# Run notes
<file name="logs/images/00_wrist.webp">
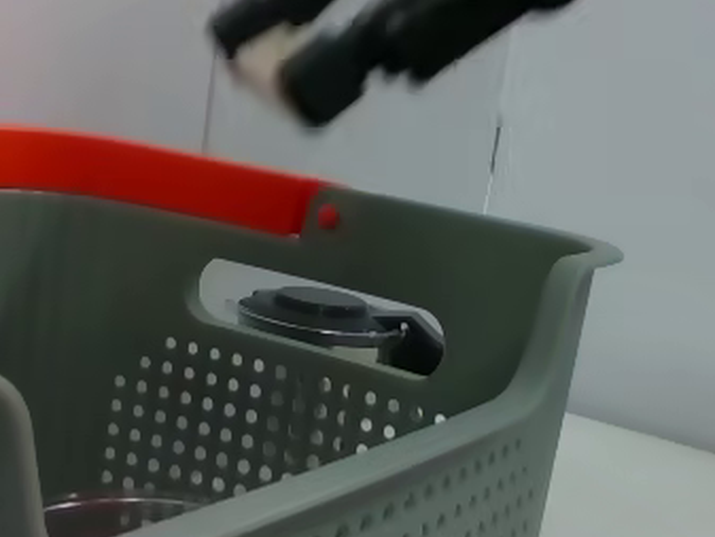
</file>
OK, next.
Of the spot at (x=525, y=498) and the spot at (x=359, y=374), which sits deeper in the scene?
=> The spot at (x=359, y=374).
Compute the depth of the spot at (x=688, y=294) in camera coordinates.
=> 920 mm.
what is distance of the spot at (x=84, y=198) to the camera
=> 516 mm.
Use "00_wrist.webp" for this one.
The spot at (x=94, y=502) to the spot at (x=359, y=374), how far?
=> 110 mm.
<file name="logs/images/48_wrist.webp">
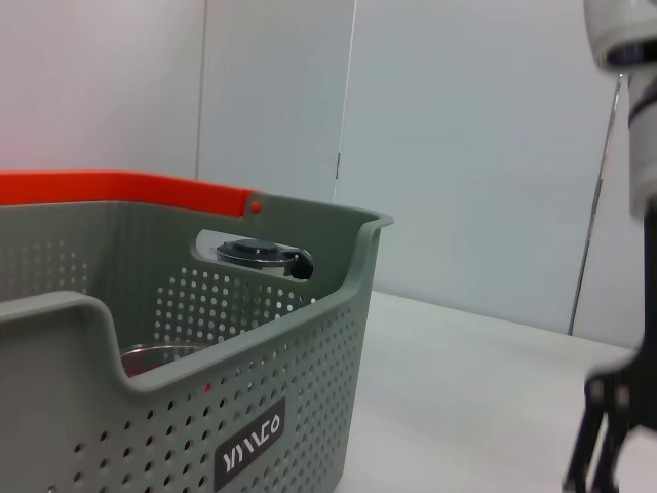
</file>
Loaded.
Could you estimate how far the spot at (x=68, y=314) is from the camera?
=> 177 mm.
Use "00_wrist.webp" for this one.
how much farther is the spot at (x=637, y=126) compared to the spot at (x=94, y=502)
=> 517 mm.
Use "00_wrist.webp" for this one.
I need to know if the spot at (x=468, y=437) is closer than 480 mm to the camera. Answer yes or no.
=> Yes.
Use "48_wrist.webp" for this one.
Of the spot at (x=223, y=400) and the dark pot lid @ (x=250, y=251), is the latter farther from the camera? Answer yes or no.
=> Yes.
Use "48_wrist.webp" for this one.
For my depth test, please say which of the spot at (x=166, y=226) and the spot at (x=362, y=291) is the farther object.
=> The spot at (x=166, y=226).
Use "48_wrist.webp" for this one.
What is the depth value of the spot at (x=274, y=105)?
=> 791 mm.
